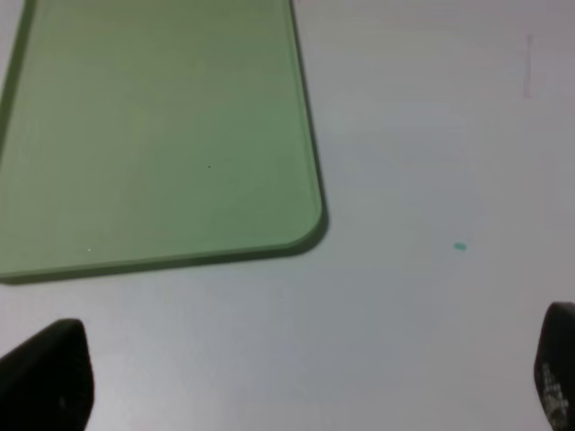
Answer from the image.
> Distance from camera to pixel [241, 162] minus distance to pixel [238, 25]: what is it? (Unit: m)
Roughly -0.095m
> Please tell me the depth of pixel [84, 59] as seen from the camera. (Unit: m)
Roughly 0.517m
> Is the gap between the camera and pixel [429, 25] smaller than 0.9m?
Yes
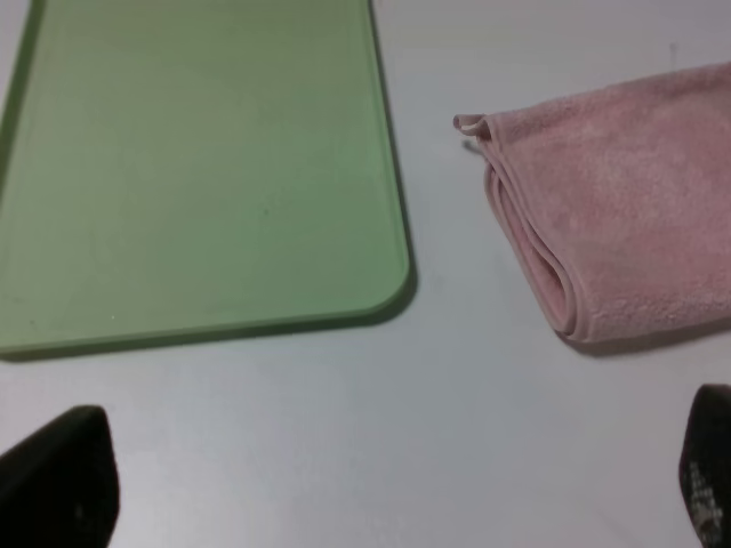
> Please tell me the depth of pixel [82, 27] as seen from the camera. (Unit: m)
Roughly 0.544m
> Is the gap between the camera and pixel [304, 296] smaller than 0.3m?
No
